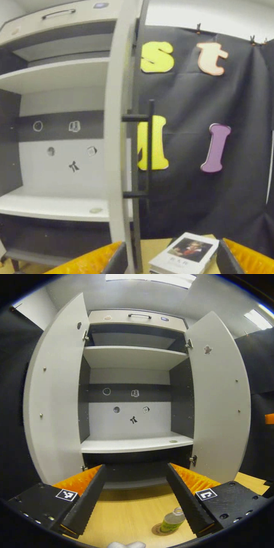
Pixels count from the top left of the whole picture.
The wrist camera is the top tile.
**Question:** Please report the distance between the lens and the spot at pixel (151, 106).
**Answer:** About 20.1 centimetres

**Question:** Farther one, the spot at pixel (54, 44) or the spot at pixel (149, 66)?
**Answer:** The spot at pixel (149, 66)

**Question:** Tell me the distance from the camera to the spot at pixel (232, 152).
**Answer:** About 95.2 centimetres

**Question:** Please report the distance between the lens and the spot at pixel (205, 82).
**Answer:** About 96.4 centimetres

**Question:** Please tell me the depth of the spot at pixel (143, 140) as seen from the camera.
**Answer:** About 94.3 centimetres

